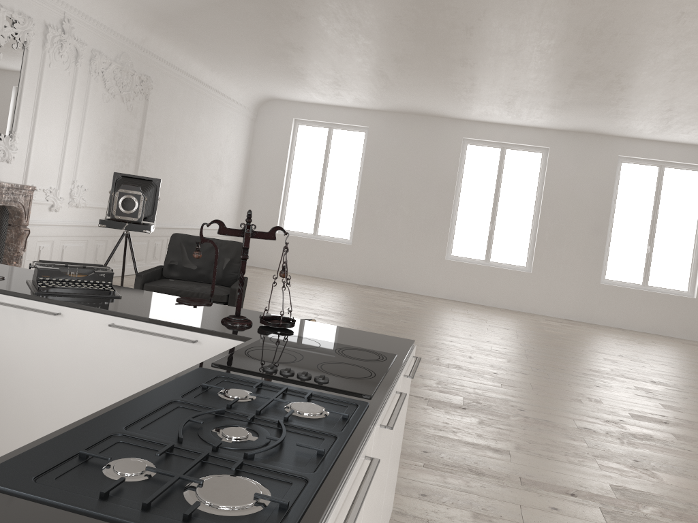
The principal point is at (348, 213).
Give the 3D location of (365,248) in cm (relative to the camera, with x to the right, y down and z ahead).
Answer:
(36, 78, 1315)

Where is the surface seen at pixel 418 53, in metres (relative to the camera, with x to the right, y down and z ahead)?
(0.97, -2.24, 8.43)

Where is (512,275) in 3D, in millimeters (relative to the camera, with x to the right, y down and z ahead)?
(3406, 1292, 12520)

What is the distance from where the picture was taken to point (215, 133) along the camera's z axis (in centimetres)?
1181

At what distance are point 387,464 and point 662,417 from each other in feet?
14.8

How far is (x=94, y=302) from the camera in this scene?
8.39 feet

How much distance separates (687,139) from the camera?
11.5m

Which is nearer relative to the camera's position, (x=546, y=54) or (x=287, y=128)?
(x=546, y=54)

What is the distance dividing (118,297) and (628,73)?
24.2 feet

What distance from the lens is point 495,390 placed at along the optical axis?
562 centimetres

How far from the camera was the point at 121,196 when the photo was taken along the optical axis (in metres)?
6.22

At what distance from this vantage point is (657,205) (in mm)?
12135

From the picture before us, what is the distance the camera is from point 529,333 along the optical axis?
9557mm

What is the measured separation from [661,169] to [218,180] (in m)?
8.97

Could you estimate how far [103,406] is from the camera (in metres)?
2.42

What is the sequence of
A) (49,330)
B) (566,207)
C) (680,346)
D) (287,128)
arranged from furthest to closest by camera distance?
(287,128)
(566,207)
(680,346)
(49,330)

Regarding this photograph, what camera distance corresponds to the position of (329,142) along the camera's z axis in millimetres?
13533

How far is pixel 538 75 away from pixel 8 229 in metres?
7.06

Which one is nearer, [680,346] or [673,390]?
[673,390]

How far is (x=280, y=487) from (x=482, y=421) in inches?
151

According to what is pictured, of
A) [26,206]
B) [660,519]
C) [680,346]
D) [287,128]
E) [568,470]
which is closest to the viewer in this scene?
[660,519]

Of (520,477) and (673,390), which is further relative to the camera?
(673,390)

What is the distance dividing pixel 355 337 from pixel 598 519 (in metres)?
1.80
